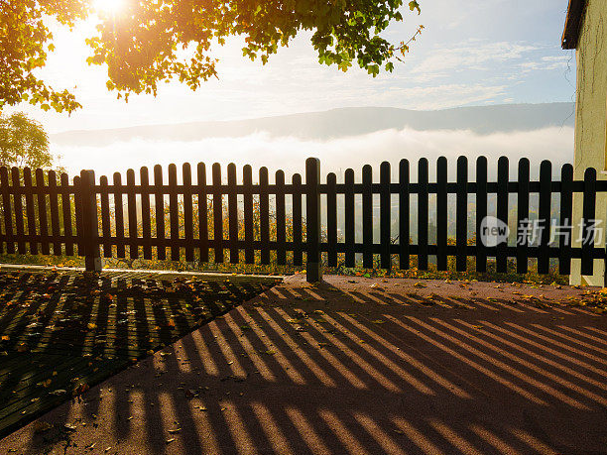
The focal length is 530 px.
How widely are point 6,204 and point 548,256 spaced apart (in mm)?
8914

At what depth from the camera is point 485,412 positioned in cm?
326

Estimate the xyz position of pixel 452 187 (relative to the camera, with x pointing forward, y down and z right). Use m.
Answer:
(6.93, -0.51, 1.94)

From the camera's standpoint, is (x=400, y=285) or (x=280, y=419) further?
(x=400, y=285)

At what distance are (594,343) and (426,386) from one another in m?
1.81

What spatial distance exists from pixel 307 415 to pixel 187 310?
2915 mm

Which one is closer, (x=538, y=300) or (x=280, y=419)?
(x=280, y=419)

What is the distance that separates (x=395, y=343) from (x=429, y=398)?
1.15 m

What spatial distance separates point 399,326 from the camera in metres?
5.11

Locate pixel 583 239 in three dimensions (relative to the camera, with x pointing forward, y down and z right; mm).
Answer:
(6320, 142, 3320)

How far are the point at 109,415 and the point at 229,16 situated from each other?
32.5 ft

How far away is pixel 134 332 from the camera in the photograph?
507cm

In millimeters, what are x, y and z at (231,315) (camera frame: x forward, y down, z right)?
(5615, 931, -758)

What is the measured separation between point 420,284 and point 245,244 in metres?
2.60

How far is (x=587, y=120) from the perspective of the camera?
10.9 m

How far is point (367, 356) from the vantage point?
4.28 metres

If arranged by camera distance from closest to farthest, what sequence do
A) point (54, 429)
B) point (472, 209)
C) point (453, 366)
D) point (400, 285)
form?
1. point (54, 429)
2. point (453, 366)
3. point (400, 285)
4. point (472, 209)

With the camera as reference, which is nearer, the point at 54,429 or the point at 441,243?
the point at 54,429

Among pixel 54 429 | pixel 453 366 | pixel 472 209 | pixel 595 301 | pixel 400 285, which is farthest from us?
pixel 472 209

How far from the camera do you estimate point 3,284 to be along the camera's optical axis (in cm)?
769

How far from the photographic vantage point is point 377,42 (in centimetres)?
1031

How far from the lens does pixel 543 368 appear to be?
397 cm

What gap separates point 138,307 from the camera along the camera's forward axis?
6.07 metres
